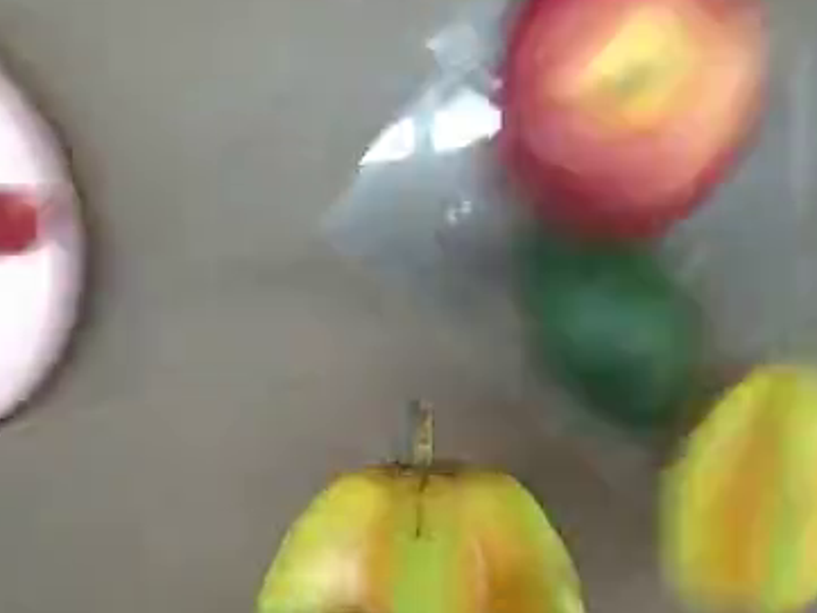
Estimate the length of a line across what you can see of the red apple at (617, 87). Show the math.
Actual span ≈ 6.6 cm
Edge pixels: (502, 81), (762, 96)
Span in the image = √((762 − 502)² + (96 − 81)²) = 260 px
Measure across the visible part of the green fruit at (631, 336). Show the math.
Actual span ≈ 6.3 cm
Edge pixels: (530, 322), (698, 346)
Span in the image = √((698 − 530)² + (346 − 322)²) = 170 px
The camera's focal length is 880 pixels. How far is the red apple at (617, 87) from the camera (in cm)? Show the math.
Distance from the camera = focal length × actual span / span in the image = 880 × 6.6 / 260 = 22.3 cm
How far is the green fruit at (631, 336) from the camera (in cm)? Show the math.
Distance from the camera = focal length × actual span / span in the image = 880 × 6.3 / 170 = 32.6 cm
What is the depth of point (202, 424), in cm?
41.5
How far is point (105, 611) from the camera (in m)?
0.446
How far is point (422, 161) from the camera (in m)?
0.378
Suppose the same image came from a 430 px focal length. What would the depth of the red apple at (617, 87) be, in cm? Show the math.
Distance from the camera = focal length × actual span / span in the image = 430 × 6.6 / 260 = 10.9 cm
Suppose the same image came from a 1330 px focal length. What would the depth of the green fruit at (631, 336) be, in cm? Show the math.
Distance from the camera = focal length × actual span / span in the image = 1330 × 6.3 / 170 = 49.3 cm
